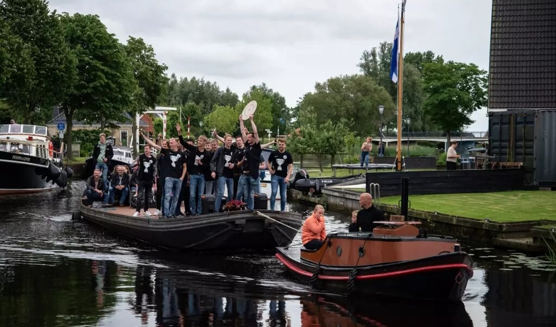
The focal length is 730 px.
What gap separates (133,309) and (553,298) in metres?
7.15

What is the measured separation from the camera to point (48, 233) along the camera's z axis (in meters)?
20.3

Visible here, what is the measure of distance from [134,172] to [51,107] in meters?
48.9

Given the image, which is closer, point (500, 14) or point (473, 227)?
point (473, 227)

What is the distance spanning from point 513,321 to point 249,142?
25.9ft

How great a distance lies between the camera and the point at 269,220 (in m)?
16.4

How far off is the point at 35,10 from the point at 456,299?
44.5 m

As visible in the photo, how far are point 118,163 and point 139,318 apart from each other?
3835cm

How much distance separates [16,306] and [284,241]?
719 centimetres

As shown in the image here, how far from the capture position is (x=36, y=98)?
52062 millimetres

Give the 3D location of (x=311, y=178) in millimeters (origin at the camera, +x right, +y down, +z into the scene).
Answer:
(1544, 716, 33969)

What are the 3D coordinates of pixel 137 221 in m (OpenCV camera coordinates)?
(-3.56, 1.46, 18.58)

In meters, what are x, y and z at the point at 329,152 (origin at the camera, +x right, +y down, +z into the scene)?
(3.35, -0.68, 47.50)

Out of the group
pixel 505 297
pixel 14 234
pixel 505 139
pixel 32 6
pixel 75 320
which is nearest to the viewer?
pixel 75 320

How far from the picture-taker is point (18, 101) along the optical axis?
50.1 meters

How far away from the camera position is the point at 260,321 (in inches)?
428

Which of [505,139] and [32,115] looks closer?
[505,139]

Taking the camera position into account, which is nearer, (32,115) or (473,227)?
(473,227)

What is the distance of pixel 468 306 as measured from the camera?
12.1m

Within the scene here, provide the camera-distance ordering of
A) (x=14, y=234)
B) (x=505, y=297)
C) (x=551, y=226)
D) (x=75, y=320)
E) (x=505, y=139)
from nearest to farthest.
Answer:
(x=75, y=320) < (x=505, y=297) < (x=551, y=226) < (x=14, y=234) < (x=505, y=139)

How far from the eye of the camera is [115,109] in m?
61.0

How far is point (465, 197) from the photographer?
2445 cm

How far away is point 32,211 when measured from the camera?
26.7 meters
